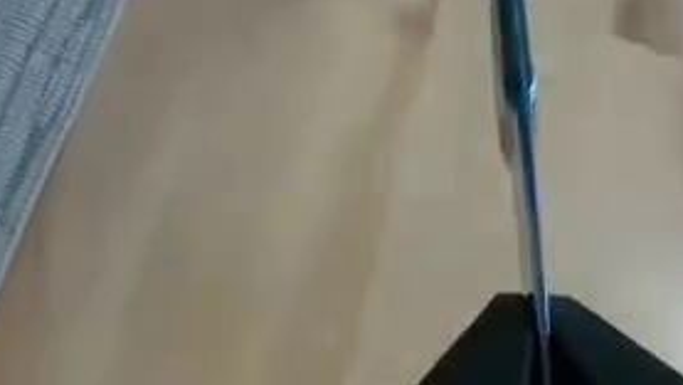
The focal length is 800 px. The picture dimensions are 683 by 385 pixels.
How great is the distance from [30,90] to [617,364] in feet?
0.46

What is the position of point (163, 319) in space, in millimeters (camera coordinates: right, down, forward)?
(-38, 28, 183)

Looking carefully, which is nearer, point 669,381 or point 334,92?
point 669,381

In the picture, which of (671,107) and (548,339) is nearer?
(548,339)

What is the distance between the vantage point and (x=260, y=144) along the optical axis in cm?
19.2

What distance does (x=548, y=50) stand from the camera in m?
0.22

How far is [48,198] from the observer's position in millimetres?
178

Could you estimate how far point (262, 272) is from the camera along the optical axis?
190 millimetres

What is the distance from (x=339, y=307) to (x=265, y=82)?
5.6 cm

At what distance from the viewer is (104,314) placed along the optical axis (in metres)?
0.18

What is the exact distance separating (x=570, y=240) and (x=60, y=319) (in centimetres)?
12.7

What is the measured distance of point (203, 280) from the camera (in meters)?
0.19

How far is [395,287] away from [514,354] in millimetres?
117

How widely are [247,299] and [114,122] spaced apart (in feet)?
0.16

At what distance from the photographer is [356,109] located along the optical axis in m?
0.20

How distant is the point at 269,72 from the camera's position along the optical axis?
0.637 feet

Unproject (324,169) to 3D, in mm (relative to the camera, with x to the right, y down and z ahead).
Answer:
(-3, -6, 196)

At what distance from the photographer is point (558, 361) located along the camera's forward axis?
82 millimetres

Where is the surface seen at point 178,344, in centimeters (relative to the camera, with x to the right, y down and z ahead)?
(-3.5, 3.3, 18.3)

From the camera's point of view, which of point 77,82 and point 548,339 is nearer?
point 548,339

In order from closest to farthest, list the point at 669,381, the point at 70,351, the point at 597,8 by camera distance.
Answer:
the point at 669,381 < the point at 70,351 < the point at 597,8

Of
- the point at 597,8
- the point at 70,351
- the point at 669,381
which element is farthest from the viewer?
the point at 597,8
